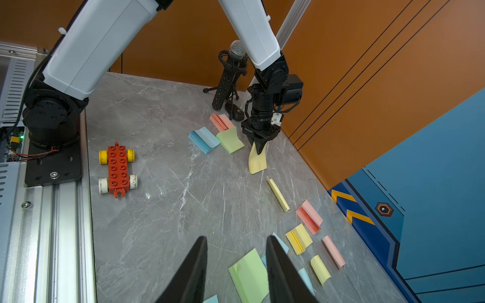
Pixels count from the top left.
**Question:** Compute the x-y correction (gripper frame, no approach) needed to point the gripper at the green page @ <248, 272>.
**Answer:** right 21mm and down 279mm

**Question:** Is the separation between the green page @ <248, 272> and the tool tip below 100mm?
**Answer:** no

